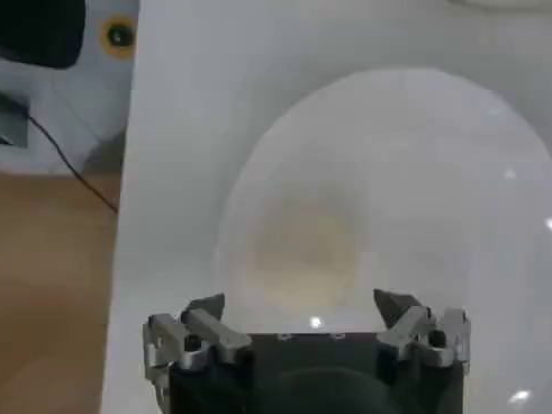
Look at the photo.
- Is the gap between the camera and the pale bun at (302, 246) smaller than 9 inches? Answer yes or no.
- no
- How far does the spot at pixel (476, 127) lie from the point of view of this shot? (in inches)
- about 11.7 inches
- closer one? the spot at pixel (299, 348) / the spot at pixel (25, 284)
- the spot at pixel (299, 348)
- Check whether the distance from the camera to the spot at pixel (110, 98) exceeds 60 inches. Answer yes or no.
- no
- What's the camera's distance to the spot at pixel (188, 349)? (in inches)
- about 4.9 inches
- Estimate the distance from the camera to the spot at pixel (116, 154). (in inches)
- about 32.3 inches
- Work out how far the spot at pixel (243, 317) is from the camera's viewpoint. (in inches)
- about 11.0 inches
